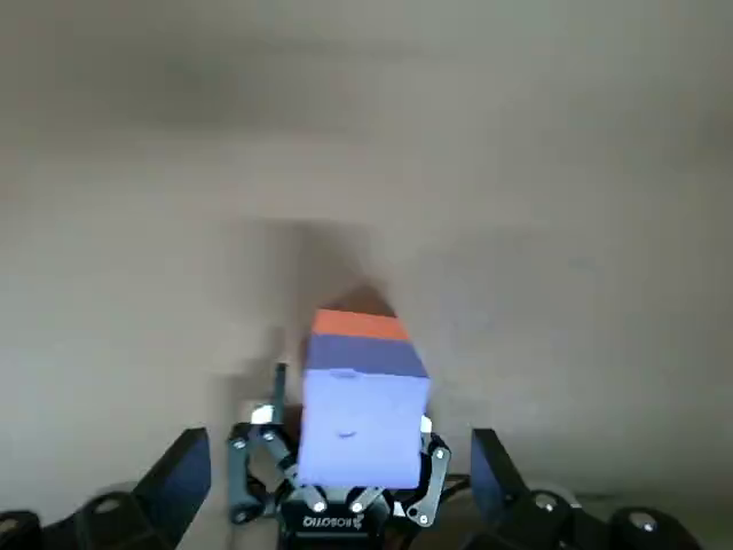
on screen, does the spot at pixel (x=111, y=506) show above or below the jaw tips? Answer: Below
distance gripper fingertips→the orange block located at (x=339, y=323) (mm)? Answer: ~128 millimeters
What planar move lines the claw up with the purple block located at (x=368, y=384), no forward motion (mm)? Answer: Right 8 millimeters; up 2 millimeters
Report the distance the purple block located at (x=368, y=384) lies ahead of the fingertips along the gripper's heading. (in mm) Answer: ~43 millimeters
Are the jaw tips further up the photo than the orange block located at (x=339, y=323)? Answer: No
